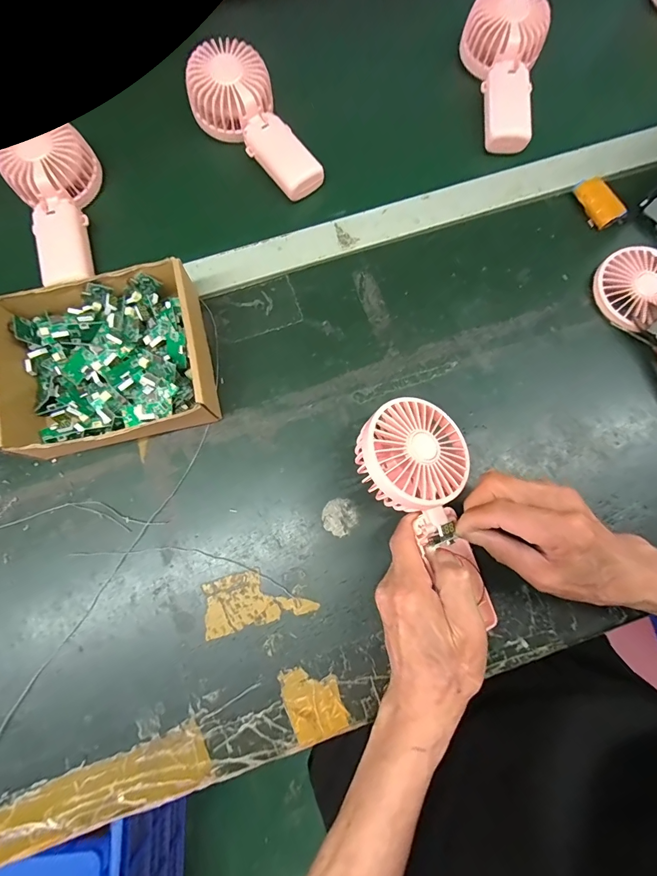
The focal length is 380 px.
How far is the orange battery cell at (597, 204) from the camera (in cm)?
39.3
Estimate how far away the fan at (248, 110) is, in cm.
39.9
